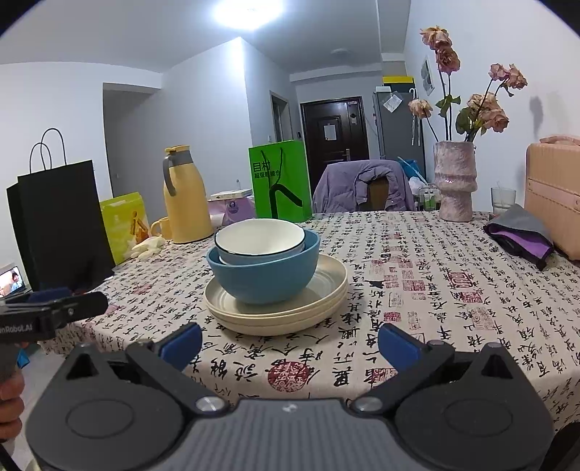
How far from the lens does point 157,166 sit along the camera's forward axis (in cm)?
338.0

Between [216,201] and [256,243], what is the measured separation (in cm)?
68.5

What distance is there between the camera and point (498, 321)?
253mm

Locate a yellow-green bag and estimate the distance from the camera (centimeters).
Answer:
[125, 225], 73.5 centimeters

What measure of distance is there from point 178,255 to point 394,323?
1.889 ft

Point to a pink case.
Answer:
(555,203)

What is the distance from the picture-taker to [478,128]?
529mm

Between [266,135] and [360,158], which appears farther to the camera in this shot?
[360,158]

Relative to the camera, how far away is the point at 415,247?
0.530 metres

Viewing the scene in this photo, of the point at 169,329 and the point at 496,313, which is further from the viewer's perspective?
the point at 169,329

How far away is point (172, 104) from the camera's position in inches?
117.58

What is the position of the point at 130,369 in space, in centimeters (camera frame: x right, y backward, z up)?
(-5.3, -7.3, -3.6)

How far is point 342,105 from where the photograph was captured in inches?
171.19

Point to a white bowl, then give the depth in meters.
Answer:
(259, 241), 0.355 meters

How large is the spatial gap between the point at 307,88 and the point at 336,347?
5.297 metres

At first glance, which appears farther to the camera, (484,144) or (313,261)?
(484,144)

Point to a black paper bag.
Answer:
(58, 225)

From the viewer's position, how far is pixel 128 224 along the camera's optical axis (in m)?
0.749

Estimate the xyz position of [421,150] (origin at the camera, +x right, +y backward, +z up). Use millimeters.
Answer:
(1567, -2771, 1341)

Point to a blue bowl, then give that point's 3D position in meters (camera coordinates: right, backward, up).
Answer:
(265,277), at (-0.027, -0.287, -0.017)

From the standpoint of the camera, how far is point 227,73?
8.715ft

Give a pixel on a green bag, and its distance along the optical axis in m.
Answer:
[281, 179], 0.850 m

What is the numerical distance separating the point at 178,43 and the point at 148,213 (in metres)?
2.540
